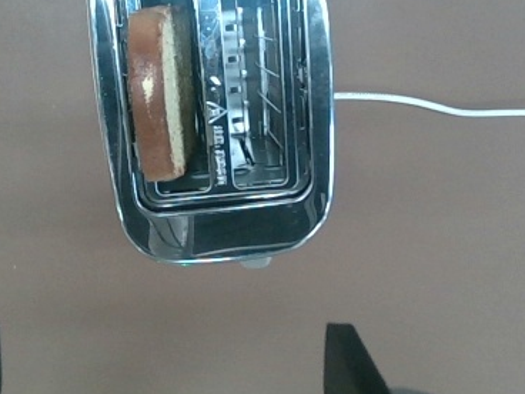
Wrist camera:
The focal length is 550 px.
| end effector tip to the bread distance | 16.6 cm. |
